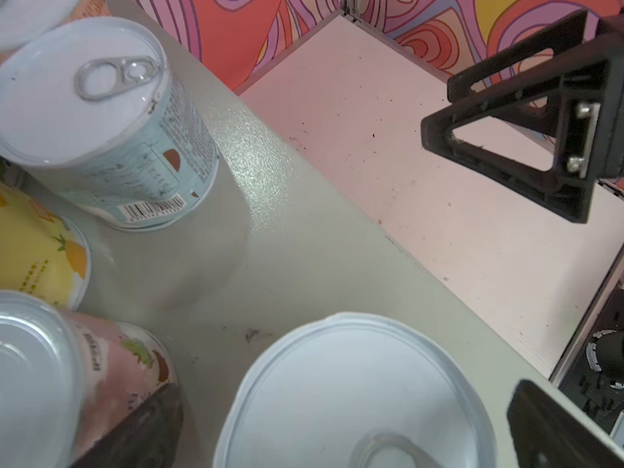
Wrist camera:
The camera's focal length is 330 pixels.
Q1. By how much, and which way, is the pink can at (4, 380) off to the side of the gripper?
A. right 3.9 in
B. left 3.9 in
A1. B

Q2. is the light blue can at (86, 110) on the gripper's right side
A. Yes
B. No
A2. B

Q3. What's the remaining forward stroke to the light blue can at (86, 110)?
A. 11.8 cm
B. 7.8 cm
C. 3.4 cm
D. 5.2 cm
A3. B

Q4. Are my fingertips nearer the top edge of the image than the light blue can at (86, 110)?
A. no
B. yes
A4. A

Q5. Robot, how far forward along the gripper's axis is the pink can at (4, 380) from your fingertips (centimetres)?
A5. 0.6 cm

